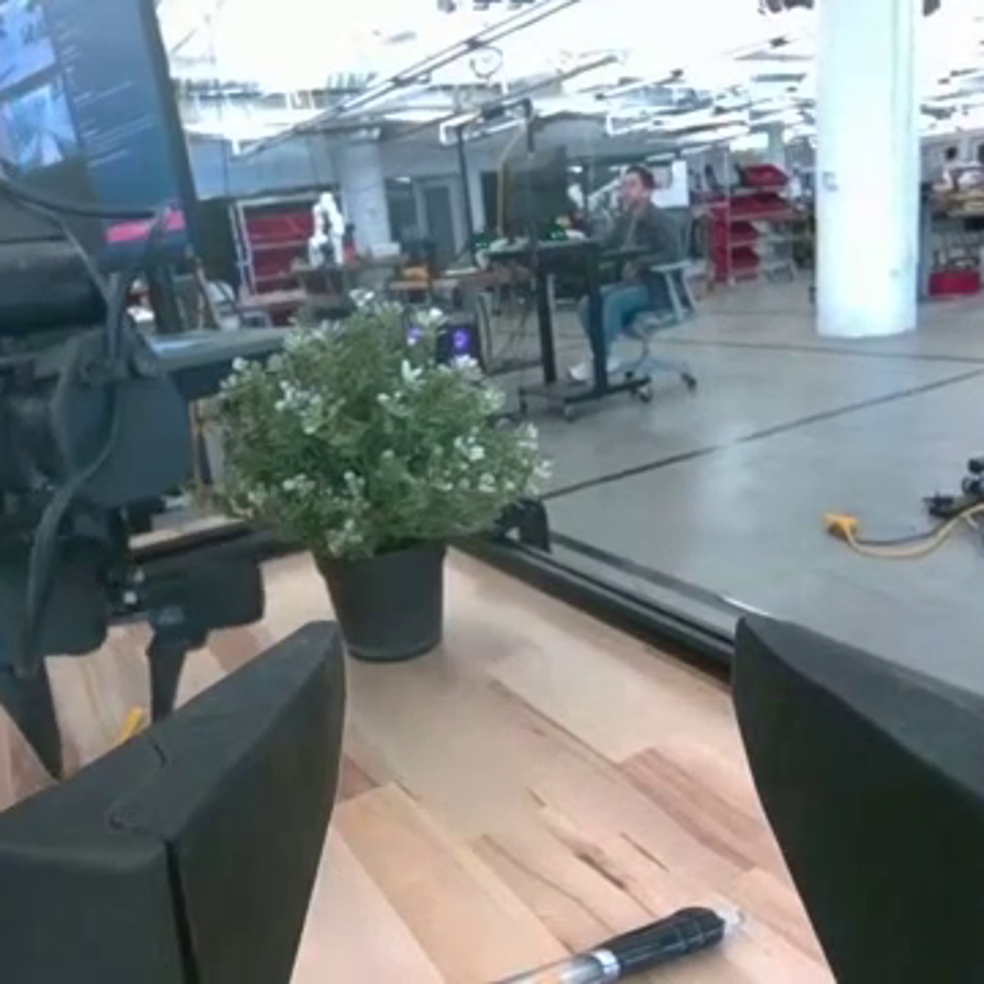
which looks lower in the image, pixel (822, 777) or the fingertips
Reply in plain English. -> Pixel (822, 777) is lower in the image.
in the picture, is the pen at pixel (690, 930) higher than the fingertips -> No.
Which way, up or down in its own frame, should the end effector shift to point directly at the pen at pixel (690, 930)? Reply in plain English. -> For pointing at the pen at pixel (690, 930), the required vertical shift in the gripper's own frame is down.
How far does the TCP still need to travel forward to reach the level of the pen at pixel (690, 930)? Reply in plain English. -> Ignoring sideways offset, the pen at pixel (690, 930) is ahead of the fingertips along the tool axis by 14.4 cm.
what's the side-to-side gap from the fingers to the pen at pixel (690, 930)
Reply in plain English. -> Seen from the wrist camera, the pen at pixel (690, 930) is offset from the fingertips by 7.4 cm to the right.
